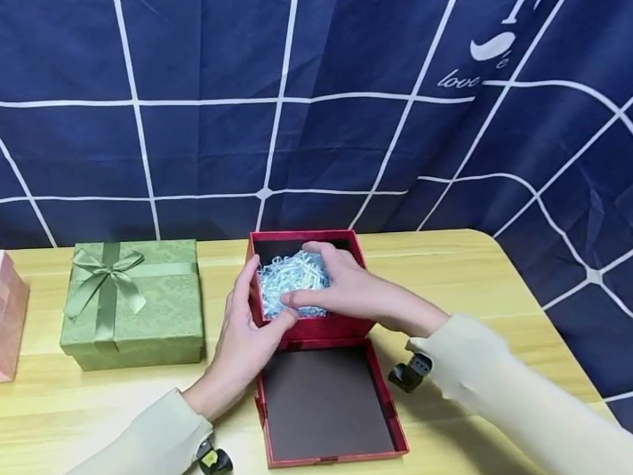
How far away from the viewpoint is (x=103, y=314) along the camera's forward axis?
41.7 cm

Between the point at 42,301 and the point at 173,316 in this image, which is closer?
the point at 173,316

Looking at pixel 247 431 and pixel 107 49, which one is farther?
pixel 247 431

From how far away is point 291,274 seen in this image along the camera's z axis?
0.537 meters

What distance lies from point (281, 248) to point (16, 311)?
36.3 centimetres

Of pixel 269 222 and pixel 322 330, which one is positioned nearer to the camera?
pixel 322 330

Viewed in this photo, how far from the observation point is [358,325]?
54.1 cm

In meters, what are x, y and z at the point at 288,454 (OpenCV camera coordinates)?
(-0.031, 0.273, 0.455)

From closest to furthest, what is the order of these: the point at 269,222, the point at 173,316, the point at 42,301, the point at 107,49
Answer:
the point at 107,49 → the point at 173,316 → the point at 42,301 → the point at 269,222

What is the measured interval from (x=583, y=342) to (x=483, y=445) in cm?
24.4

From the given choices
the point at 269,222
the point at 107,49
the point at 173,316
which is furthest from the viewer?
the point at 269,222

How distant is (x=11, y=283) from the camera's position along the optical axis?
45.4 cm

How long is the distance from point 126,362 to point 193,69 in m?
0.363

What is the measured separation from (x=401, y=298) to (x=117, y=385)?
14.04 inches

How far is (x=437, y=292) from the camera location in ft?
2.210

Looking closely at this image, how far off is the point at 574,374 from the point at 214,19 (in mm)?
664

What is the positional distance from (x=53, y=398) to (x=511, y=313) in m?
0.653

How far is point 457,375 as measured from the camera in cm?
39.5

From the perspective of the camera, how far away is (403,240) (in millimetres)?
742

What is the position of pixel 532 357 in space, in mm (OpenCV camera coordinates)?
(297, 189, 634)

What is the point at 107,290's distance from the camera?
1.428ft

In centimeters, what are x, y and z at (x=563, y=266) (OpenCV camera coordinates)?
(34.3, 4.8, 65.8)

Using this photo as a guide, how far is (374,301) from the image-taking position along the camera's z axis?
1.415ft
